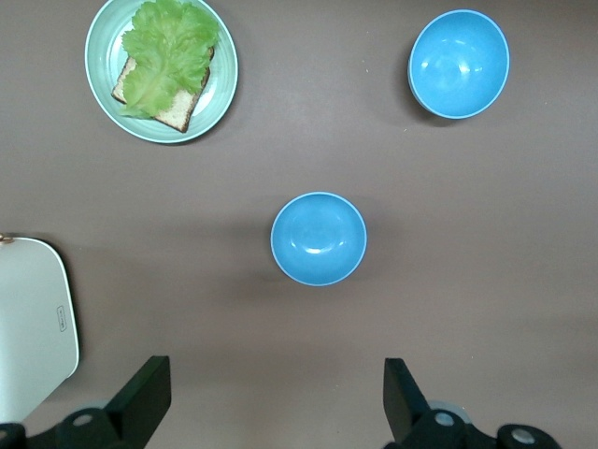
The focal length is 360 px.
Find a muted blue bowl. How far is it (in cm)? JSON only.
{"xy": [319, 238], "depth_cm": 54.4}
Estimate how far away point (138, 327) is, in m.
0.572
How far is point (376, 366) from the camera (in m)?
0.604
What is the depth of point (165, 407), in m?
0.146
